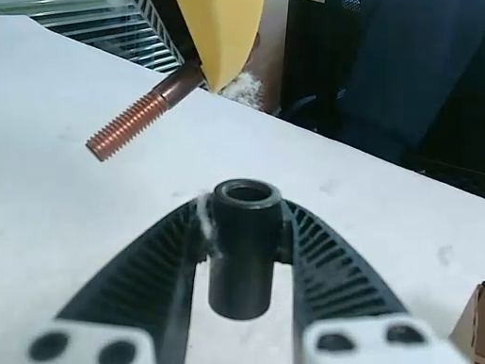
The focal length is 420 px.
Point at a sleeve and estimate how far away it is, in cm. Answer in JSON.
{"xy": [243, 241], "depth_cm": 11.5}
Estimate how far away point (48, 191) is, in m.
0.320
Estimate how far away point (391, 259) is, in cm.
30.8
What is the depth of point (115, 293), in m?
0.089
